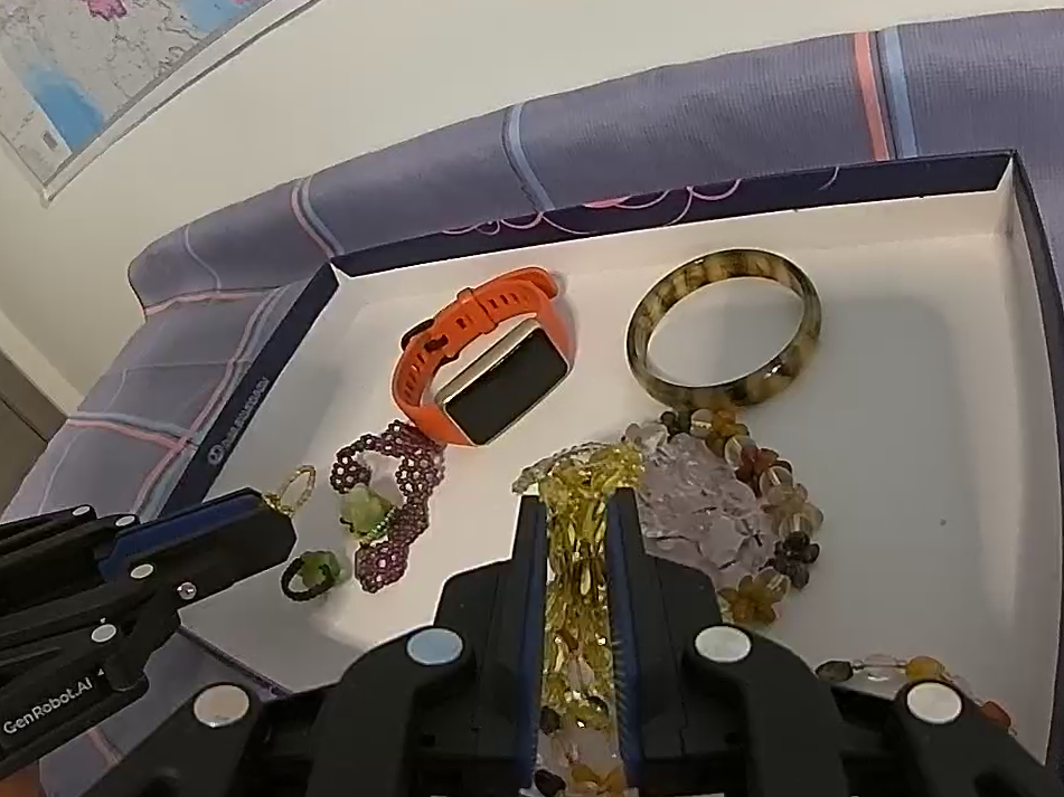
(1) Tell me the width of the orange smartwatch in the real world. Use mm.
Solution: Close to 62 millimeters.
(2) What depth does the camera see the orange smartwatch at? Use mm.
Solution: It's 216 millimeters away.
